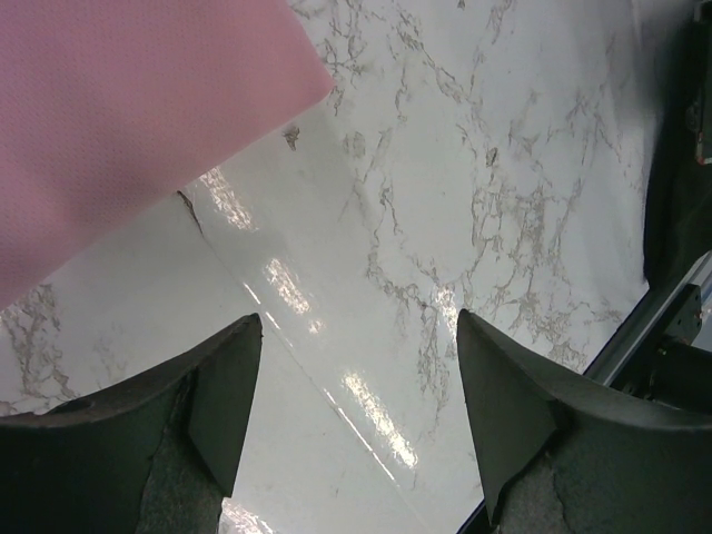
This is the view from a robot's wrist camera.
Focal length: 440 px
**Does the pink cloth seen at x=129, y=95 lie on the left-hand or right-hand side of the gripper?**
left

**From the fingertips, how far forward (along the gripper axis) is the pink cloth in cm?**
4.2 cm

